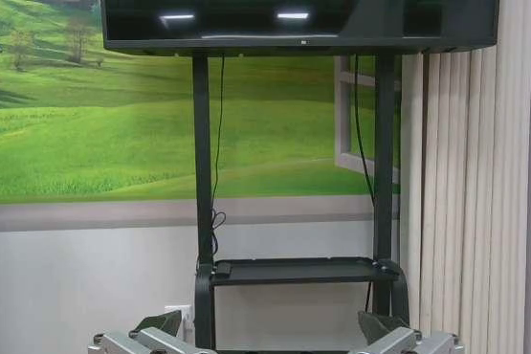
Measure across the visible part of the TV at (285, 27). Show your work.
Actual span: about 95.1 cm
Edge pixels: (103, 27), (497, 27)
Span in pixels = 497 - 103 = 394 px
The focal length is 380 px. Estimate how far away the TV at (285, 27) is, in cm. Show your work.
Distance from the camera = focal length * actual span / span in pixels = 380 * 95.1 / 394 = 91.7 cm
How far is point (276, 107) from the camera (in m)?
1.155
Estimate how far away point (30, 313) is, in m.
1.180
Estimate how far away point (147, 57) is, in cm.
111.1
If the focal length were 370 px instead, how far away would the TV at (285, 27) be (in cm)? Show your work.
Distance from the camera = focal length * actual span / span in pixels = 370 * 95.1 / 394 = 89.3 cm
